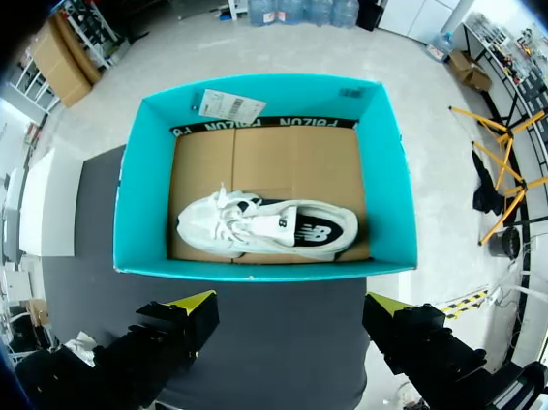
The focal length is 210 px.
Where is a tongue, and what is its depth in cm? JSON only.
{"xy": [278, 226], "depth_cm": 26.3}
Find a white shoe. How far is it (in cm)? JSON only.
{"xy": [225, 224], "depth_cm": 27.7}
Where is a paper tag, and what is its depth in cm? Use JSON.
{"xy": [223, 105], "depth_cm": 30.4}
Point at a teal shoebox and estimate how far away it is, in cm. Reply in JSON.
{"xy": [295, 99], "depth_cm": 30.2}
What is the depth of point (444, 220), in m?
1.185
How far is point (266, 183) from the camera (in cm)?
37.6
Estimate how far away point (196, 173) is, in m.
0.371
